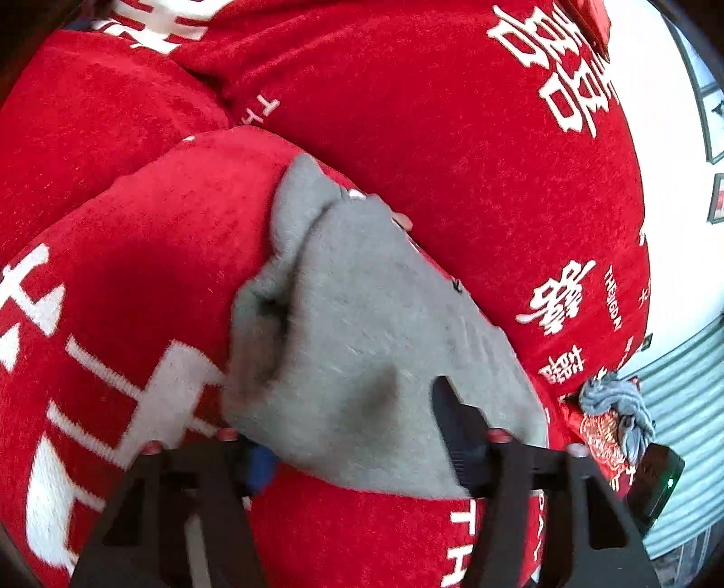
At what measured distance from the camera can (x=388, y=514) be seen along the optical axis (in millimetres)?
124

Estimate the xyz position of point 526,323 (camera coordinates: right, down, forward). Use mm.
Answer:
(320, 28, 485)

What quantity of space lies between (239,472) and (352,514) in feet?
0.260

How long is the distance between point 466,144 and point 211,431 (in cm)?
34.8

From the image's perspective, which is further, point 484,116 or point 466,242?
point 466,242

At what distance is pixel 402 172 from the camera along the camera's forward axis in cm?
29.4

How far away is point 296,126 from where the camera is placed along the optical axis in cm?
26.1

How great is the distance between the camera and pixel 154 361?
0.291ft

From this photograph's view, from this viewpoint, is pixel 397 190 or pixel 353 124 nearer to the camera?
pixel 353 124

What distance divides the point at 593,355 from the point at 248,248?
93.0 centimetres

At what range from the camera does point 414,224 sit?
1.169 feet

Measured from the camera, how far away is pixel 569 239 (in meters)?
0.366

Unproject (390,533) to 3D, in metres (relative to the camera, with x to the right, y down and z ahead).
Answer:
(0.015, 0.124, 0.117)

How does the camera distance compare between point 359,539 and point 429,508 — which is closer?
point 359,539

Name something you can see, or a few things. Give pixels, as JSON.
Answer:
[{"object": "crumpled blue-grey cloth", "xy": [616, 403]}]

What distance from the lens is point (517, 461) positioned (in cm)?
6.1

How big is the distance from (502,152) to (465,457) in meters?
0.340

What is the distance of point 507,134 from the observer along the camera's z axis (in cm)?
26.0
